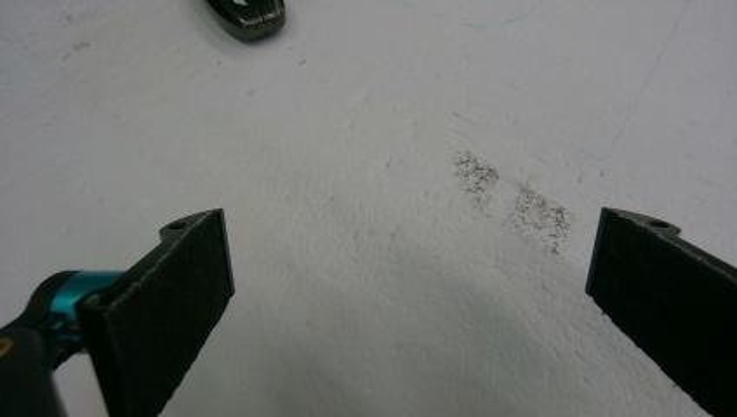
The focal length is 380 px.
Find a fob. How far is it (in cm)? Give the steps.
Location: (249, 18)
Edge pixels: (218, 19), (284, 19)
Size in the image = 284 - 218 = 66 px
Physical size ≈ 3.6 cm
Distance = focal length · physical size / size in the image = 380 · 3.6 / 66 = 20.7 cm
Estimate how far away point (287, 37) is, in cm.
20.7
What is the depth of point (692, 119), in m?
0.167
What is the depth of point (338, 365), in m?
0.117
